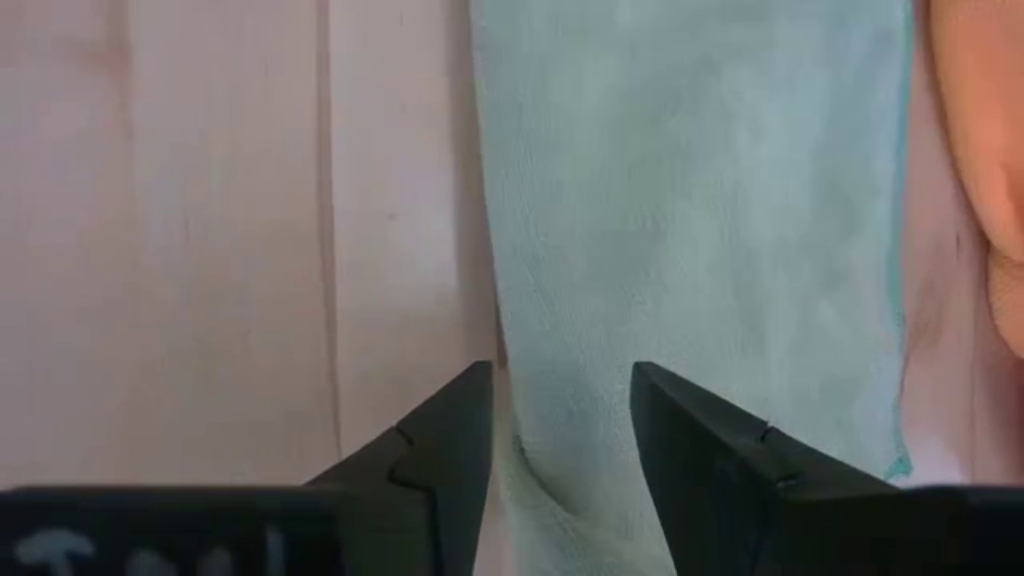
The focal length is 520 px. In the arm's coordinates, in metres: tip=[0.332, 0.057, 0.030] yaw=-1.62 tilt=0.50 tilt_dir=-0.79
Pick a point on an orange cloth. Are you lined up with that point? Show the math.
Orange cloth: at (972, 88)
Spot straight below the gripper: (507, 359)
Offset right in the picture ≈ 0.205 m
Offset up in the picture ≈ 0.104 m
Picture right, in the arm's axes = (cos(yaw), sin(yaw)) = (cos(-1.62), sin(-1.62)) = (-0.049, -0.999)
Picture up, in the arm's axes = (-sin(yaw), cos(yaw)) = (0.999, -0.049)
Move = offset right * picture right + offset up * picture up = 0.205 * (-0.049, -0.999) + 0.104 * (0.999, -0.049) = (0.094, -0.210) m
Goal = tip + move = (0.332, 0.057) + (0.094, -0.210) = (0.426, -0.153) m
Length of the move = sqrt(0.094^2 + (-0.210)^2) = 0.230 m
Lined up (within 0.02 m)? 0.230 >= 0.02, so no
